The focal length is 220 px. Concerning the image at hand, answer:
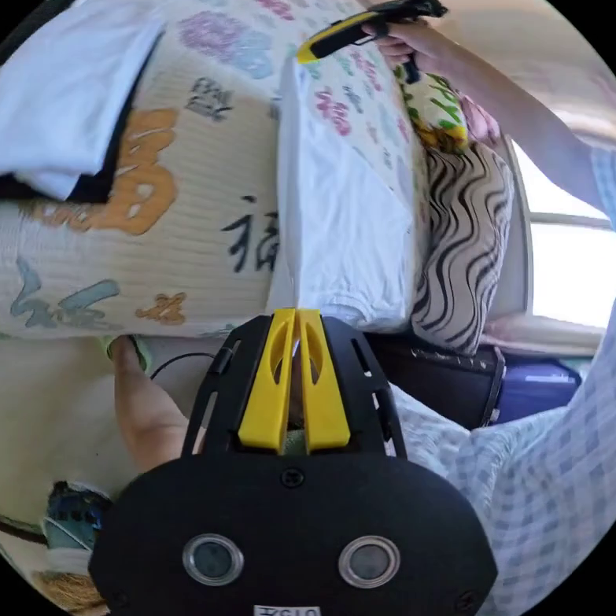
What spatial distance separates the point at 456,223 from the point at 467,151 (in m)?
0.428

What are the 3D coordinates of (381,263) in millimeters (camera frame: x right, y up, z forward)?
(172, 102, 500)

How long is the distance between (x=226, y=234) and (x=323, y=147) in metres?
0.253

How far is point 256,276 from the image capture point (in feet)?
0.914

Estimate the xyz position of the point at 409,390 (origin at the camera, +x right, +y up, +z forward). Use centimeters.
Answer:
(36.4, -29.4, 71.7)

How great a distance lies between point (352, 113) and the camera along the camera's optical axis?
0.389 m

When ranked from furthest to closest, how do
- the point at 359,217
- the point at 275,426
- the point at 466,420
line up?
the point at 466,420, the point at 359,217, the point at 275,426

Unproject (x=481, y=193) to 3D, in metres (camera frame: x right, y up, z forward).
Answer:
(0.700, 0.449, 0.657)

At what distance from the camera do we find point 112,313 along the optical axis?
7.04 inches

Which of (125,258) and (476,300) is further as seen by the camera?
(476,300)

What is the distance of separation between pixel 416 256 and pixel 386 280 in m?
0.306

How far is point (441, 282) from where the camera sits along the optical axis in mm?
700

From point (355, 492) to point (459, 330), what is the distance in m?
0.830

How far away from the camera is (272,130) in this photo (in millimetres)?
261

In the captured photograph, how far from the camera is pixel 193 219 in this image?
0.213 metres

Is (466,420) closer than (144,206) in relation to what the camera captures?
No

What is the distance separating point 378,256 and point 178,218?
420mm

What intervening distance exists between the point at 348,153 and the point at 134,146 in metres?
0.391

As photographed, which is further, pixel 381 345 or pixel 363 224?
pixel 381 345

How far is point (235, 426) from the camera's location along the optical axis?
62 millimetres

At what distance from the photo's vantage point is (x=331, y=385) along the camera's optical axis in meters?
0.078

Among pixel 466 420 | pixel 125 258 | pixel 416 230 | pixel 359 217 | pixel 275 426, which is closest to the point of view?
pixel 275 426

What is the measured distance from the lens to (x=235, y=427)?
0.062 metres
